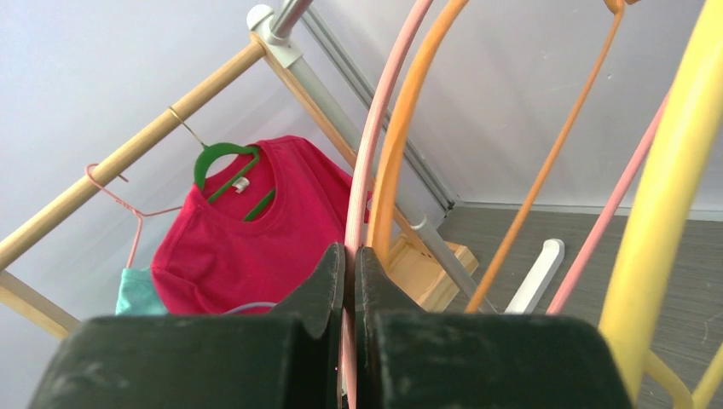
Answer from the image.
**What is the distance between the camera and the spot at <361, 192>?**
0.150 metres.

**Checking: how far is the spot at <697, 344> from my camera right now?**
0.410 metres.

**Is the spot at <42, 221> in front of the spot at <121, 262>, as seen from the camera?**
Yes.

